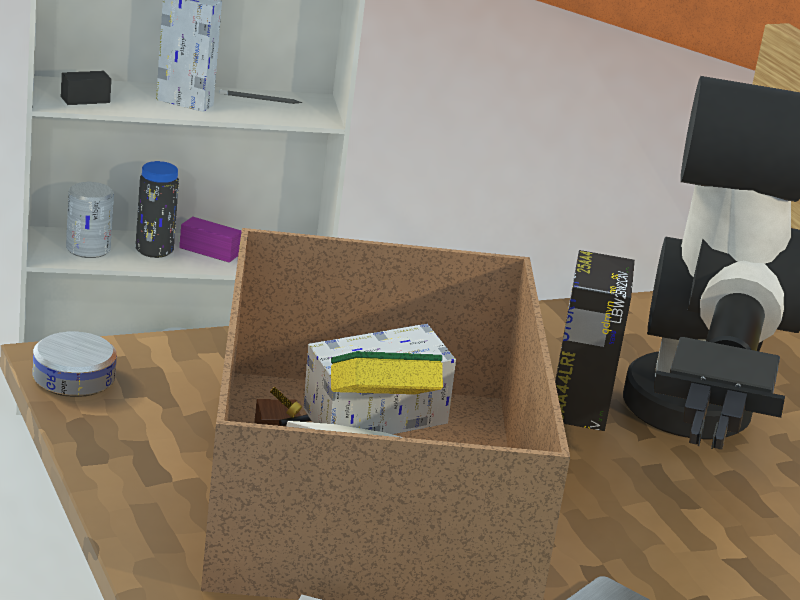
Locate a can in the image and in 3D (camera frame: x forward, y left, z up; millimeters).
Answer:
(74, 364), at (1870, 331, -66)

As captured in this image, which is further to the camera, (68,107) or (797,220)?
(797,220)

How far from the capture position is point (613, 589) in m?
1.668

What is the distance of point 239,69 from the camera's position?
3078 millimetres

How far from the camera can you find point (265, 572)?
1.602 meters

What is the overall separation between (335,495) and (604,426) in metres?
0.468

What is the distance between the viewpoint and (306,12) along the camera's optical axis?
3051 millimetres

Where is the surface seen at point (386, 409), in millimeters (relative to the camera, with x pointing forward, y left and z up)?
(1747, 13, -104)

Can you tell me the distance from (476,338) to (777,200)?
1.134 ft

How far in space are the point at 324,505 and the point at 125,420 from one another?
35.4cm

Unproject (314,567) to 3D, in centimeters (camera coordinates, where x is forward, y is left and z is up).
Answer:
(160.1, 7.4, -23.3)

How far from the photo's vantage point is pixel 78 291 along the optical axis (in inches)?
126.69

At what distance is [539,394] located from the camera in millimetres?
1717

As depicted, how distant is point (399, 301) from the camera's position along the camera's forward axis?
1928mm

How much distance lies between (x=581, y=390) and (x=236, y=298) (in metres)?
0.406

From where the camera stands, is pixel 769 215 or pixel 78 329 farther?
pixel 78 329

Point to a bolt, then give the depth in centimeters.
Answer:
(287, 403), 179.9 centimeters

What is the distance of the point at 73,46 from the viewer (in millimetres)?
3016

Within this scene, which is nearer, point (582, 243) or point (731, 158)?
point (731, 158)
